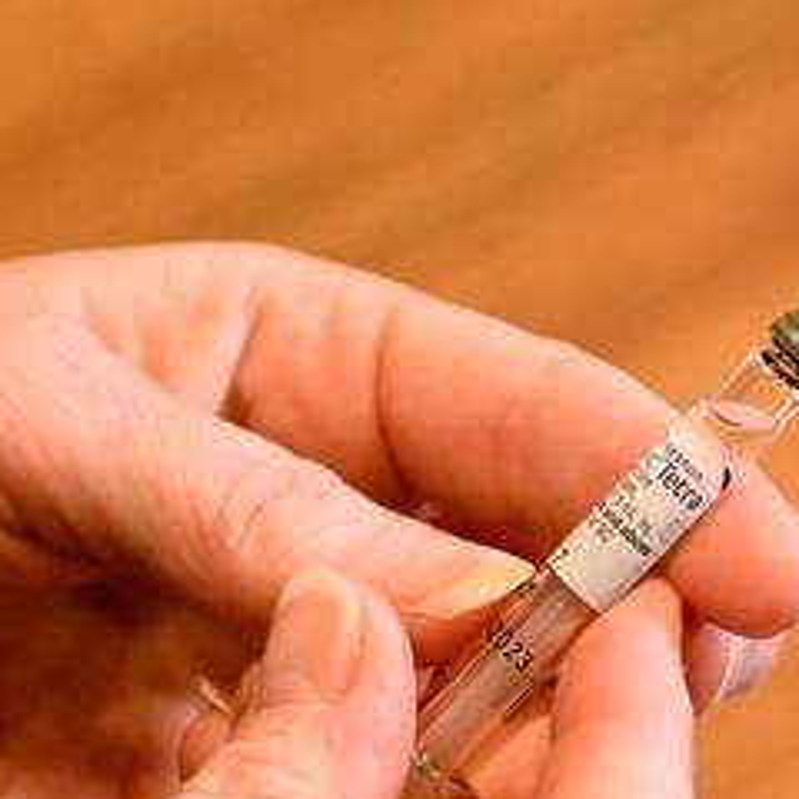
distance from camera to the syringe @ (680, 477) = 28.7 cm
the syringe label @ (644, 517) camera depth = 28.9 cm
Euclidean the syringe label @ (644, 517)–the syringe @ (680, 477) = 0.6 cm
